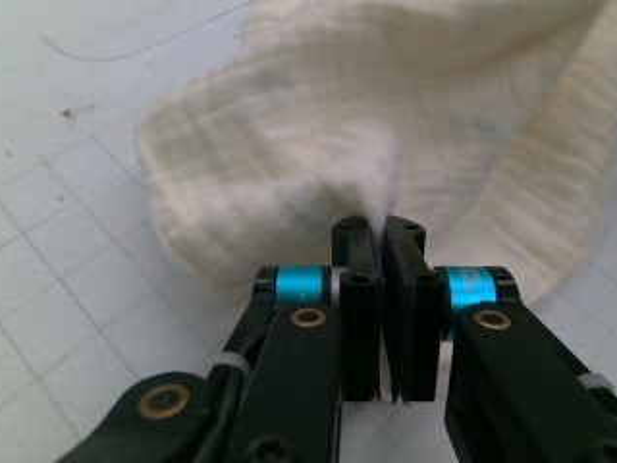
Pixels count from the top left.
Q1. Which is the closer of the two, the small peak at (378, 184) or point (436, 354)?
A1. Point (436, 354), by the look of it.

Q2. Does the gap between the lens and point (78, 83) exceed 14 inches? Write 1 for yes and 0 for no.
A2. 0

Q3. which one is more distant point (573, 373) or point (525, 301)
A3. Point (525, 301), it's more distant.

